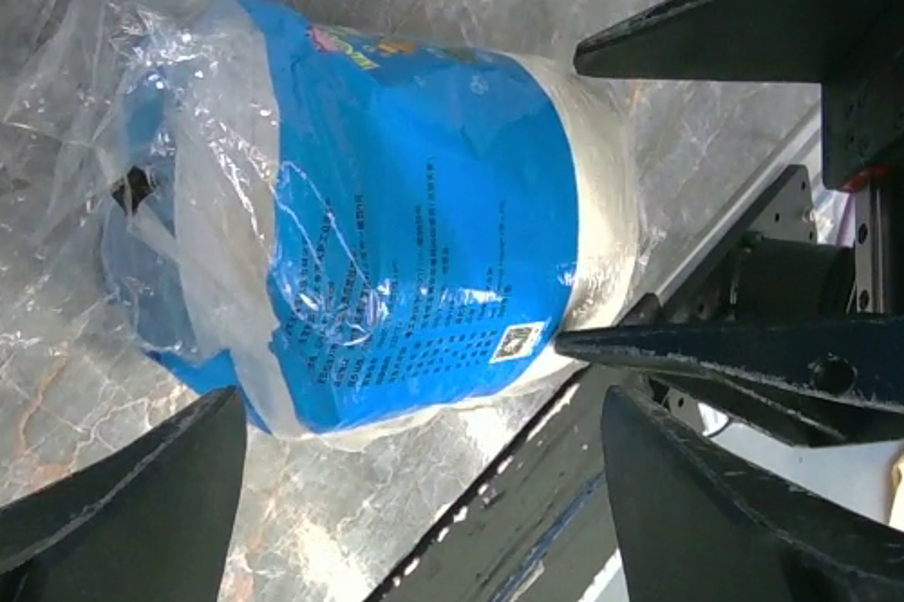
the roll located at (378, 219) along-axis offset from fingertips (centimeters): 4
